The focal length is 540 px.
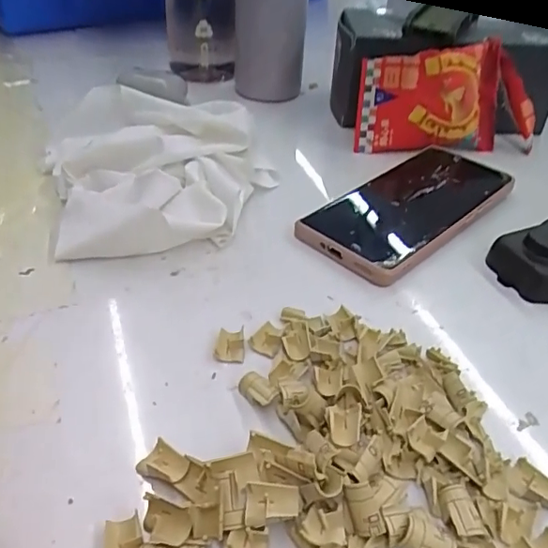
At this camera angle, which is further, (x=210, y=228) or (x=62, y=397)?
(x=210, y=228)

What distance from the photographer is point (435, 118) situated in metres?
0.431

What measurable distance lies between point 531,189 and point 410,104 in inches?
4.56

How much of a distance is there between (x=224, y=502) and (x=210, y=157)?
0.830 ft

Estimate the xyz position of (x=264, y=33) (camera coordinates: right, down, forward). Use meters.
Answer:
(-0.010, -0.243, 0.541)

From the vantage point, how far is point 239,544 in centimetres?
19.4

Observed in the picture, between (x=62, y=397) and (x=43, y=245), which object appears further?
(x=43, y=245)

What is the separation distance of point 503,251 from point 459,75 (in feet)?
0.559

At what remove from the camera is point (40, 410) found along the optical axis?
0.786ft

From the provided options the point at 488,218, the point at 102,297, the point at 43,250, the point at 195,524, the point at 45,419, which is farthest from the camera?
the point at 488,218

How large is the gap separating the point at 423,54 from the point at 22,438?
1.216ft

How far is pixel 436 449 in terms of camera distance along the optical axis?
222mm

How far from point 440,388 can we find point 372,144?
248 millimetres

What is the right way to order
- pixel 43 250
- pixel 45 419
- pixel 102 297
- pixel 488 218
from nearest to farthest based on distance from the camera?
1. pixel 45 419
2. pixel 102 297
3. pixel 43 250
4. pixel 488 218

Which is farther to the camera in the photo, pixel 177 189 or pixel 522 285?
pixel 177 189

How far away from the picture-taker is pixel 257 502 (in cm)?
20.1

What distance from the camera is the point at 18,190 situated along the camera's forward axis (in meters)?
0.382

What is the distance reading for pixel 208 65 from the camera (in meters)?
0.561

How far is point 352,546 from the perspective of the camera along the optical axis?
0.192m

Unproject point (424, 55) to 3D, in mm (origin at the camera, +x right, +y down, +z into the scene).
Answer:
(115, -166, 408)

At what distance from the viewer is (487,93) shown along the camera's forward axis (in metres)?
0.437

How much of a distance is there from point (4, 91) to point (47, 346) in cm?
37.5

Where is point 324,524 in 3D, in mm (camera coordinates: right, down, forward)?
(18, 91, 194)
